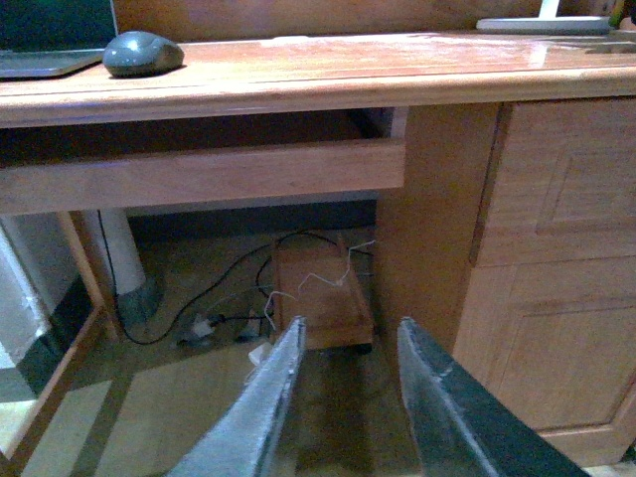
Looking at this photo, is the surface at column 365, row 432 farther from the camera than the surface at column 500, row 427? Return a boolean.
Answer:
true
The surface at column 586, row 329: less than 100 centimetres from camera? Return a boolean.
Answer:
true
Please identify which of the surface at column 385, row 423 and the surface at column 334, row 303 is nearest the camera.
Answer:
Closer: the surface at column 385, row 423
